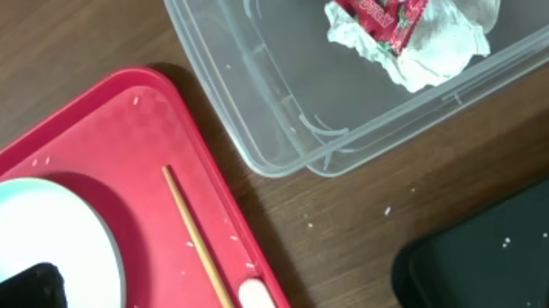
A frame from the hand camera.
Measured from the camera, the spot at pixel [508, 210] is 32.9cm away.
The distance from the camera to the spot at pixel [347, 247] is 36.3cm.
In the comparison between the spot at pixel [110, 73] and the spot at pixel [272, 123], the closer to the camera is the spot at pixel [272, 123].
From the viewpoint of this photo, the spot at pixel [244, 250] is 38.5cm away.
The distance from the spot at pixel [244, 250] to the spot at pixel [347, 247] is 7.8cm.
